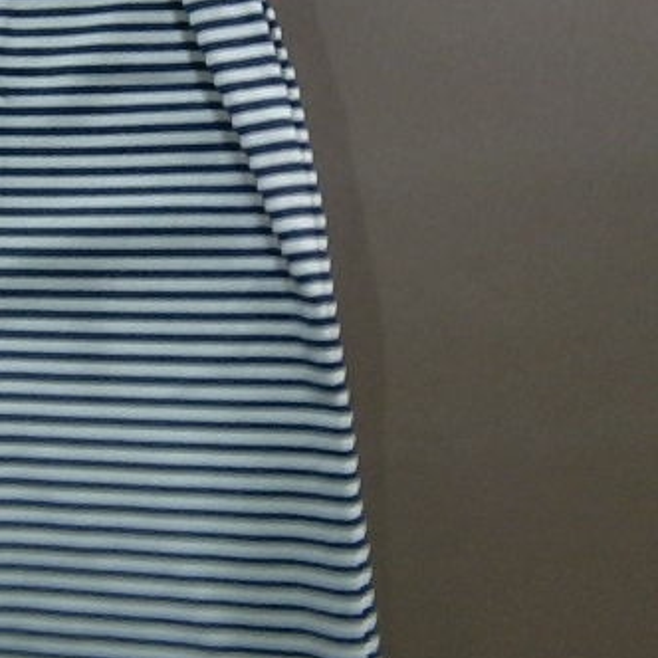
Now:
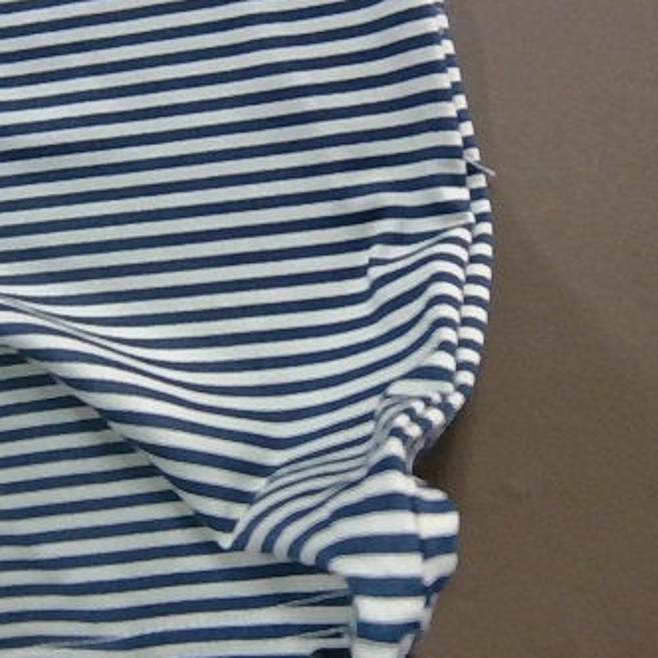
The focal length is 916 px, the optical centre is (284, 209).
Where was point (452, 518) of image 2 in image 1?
out of view
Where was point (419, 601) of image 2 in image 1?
out of view
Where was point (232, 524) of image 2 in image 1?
out of view
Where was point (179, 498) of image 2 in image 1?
out of view
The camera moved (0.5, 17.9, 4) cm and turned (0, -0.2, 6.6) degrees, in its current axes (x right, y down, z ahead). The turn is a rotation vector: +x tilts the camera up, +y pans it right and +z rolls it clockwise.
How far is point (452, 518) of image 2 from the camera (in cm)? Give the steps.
Same point in image 1: out of view, so can't triangulate
Estimated depth ≈ 18.5 cm
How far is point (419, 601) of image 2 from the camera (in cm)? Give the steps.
Same point in image 1: out of view, so can't triangulate
Estimated depth ≈ 15.6 cm
